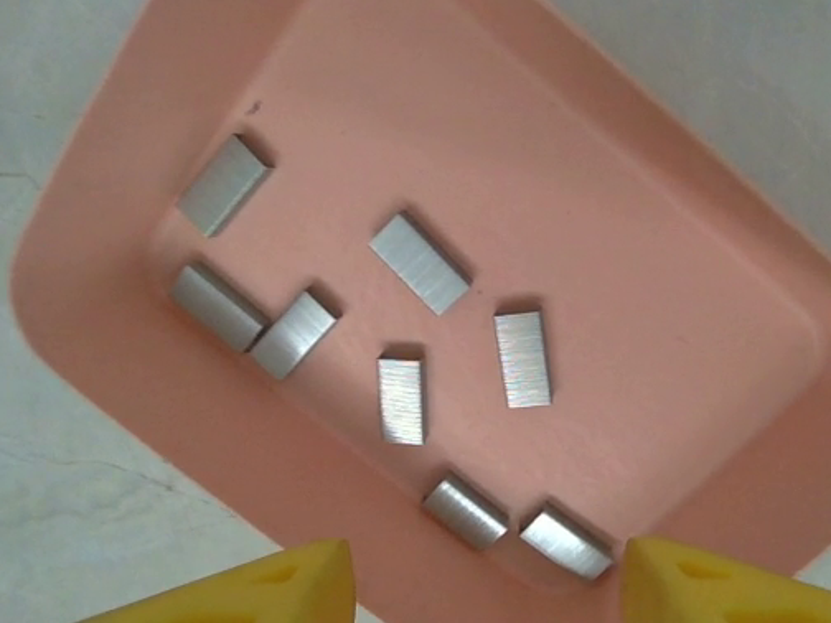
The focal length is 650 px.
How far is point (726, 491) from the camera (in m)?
0.18
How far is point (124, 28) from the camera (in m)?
0.17
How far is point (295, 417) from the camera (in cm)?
19.1
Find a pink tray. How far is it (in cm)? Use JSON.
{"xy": [742, 404], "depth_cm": 17.8}
